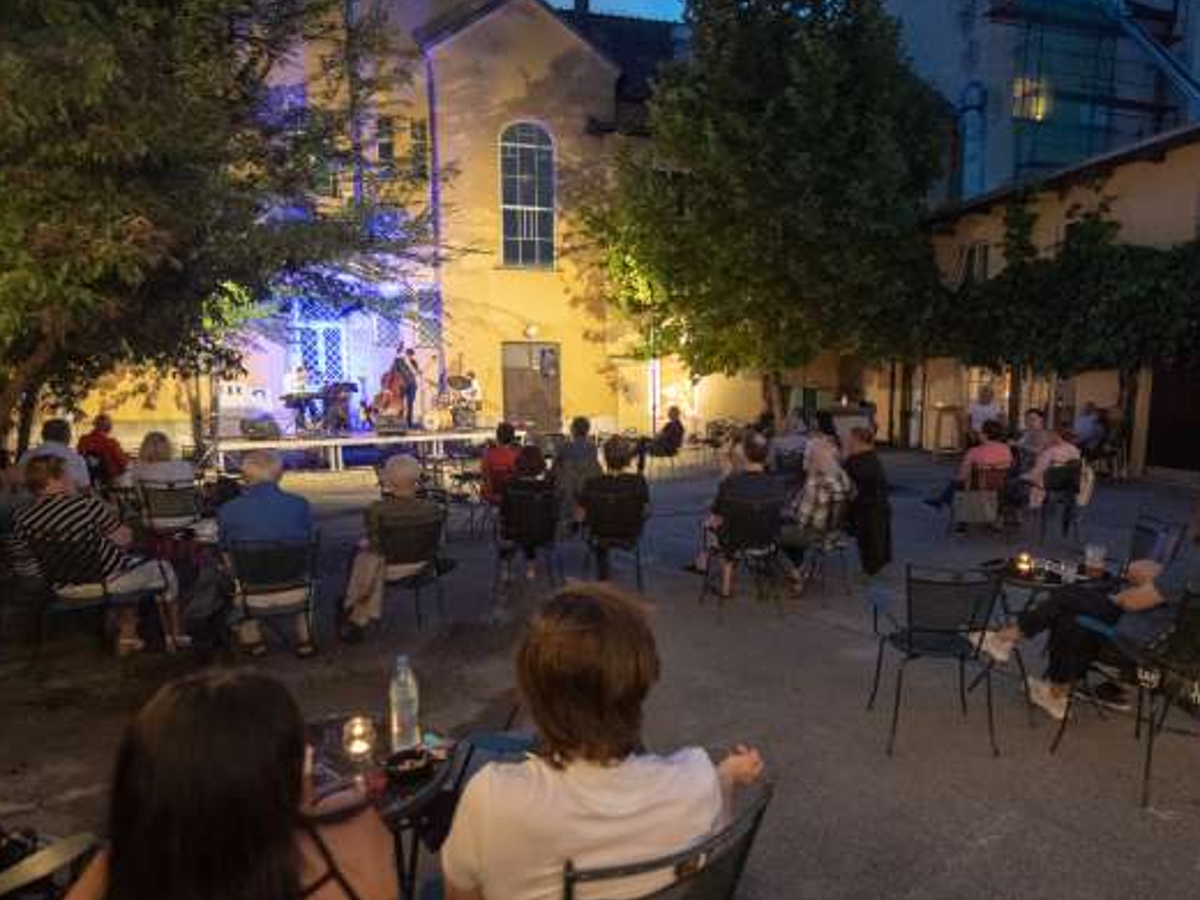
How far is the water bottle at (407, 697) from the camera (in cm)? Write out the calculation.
Edges: (401, 653), (405, 751)
Real span ≈ 34.2 cm
Apparent span = √((405 − 401)² + (751 − 653)²) = 98 px
Focal length ≈ 890 px
Distance from the camera = focal length × real span ÷ apparent span = 890 × 34.2 ÷ 98 = 310.6 cm
